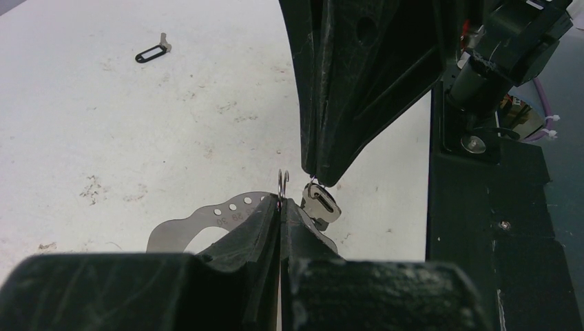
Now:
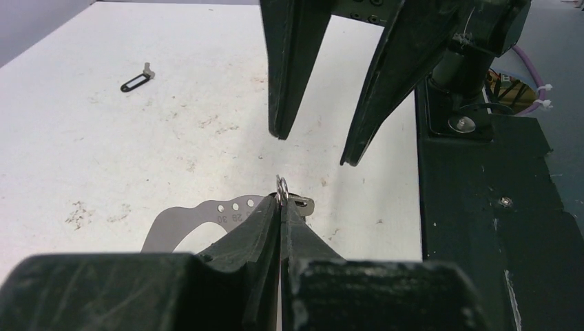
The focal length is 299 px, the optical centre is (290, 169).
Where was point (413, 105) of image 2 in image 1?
[429, 118]
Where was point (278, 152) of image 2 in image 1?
[296, 149]
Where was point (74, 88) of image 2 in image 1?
[84, 50]
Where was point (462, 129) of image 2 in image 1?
[473, 149]
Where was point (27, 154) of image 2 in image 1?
[36, 118]
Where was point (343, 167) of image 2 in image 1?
[359, 173]
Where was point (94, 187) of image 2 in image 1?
[109, 163]
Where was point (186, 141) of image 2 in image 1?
[204, 125]
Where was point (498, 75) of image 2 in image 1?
[510, 97]
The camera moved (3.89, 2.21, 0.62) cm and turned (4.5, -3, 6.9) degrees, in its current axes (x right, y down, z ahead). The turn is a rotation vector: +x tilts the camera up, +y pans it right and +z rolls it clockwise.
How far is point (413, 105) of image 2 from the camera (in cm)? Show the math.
Same point in image 1: (429, 118)
Lens distortion: small
With the camera's turn undone = (429, 118) rotated by (-4.5, 3, -6.9) degrees = (441, 123)
Disparity in x = 441 - 413 = 28 px
Pixels from centre = 441 - 290 = 151 px
Depth = (focal length × move right - pixels from centre × move ahead) / disparity = (299 × 3.89 - 151 × 0.62) / 28 = (1163.11 - 93.62) / 28 = 1069.49 / 28 = 38.2 cm
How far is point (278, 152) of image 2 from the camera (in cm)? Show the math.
Same point in image 1: (296, 149)
Lens distortion: small
With the camera's turn undone = (296, 149) rotated by (-4.5, 3, -6.9) degrees = (311, 171)
Disparity in x = 311 - 278 = 33 px
Pixels from centre = 311 - 290 = 21 px
Depth = (focal length × move right - pixels from centre × move ahead) / disparity = (299 × 3.89 - 21 × 0.62) / 33 = (1163.11 - 13.02) / 33 = 1150.09 / 33 = 34.9 cm
